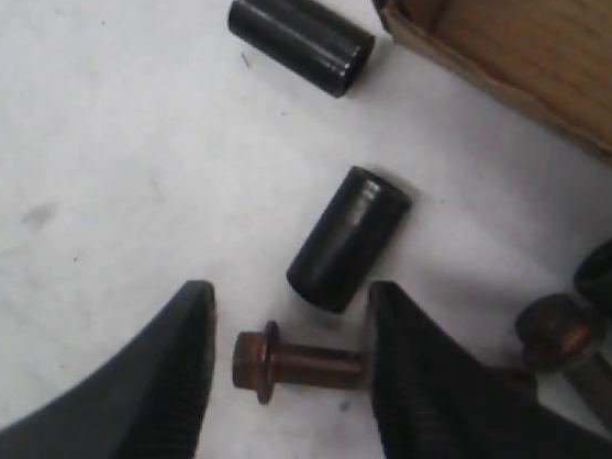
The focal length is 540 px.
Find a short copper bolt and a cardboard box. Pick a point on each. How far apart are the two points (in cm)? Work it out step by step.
Short copper bolt: pixel (266, 360), depth ~ 13.9 cm
Cardboard box: pixel (532, 14), depth ~ 13.1 cm
Gap across the image ~ 10.8 cm
Depth gap = 13.9 - 13.1 = 0.8 cm
Total distance = sqrt(gap across the image**2 + depth gap**2) = sqrt(10.8**2 + 0.8**2) = 10.8 cm
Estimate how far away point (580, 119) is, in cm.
13.0
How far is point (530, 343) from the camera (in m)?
0.125
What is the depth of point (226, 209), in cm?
15.5
